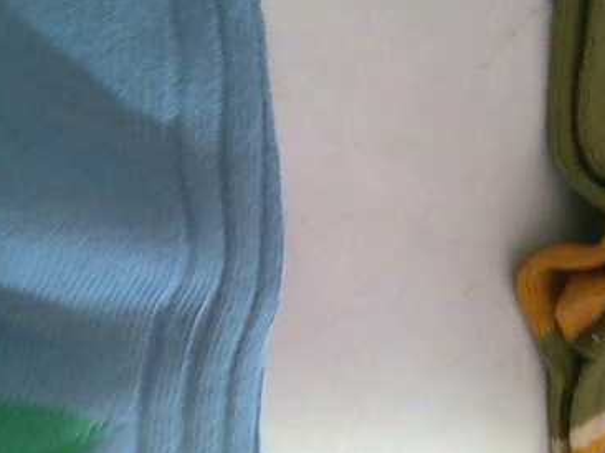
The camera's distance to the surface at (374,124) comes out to 0.187m.
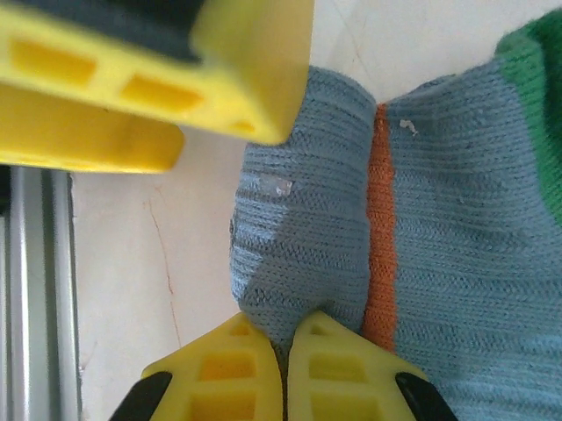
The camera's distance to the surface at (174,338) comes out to 0.127m.
